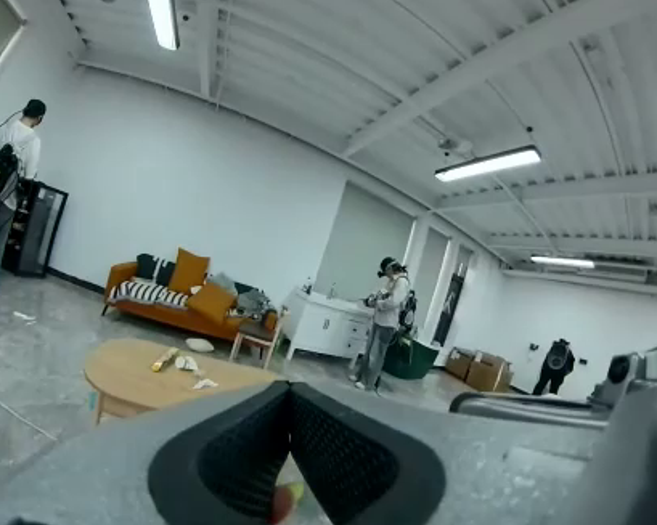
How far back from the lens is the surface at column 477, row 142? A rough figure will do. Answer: 91 inches
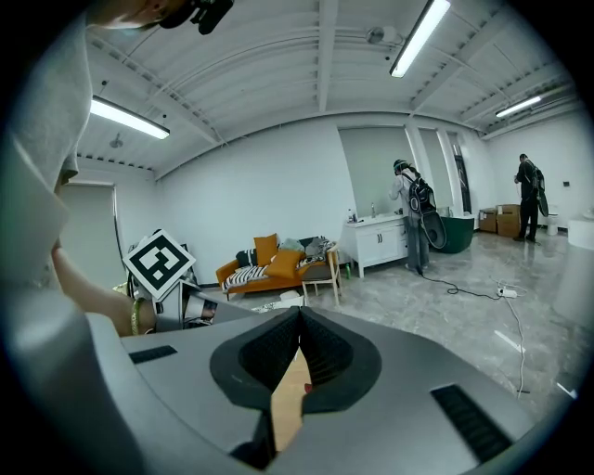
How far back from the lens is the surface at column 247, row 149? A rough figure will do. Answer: 86 inches
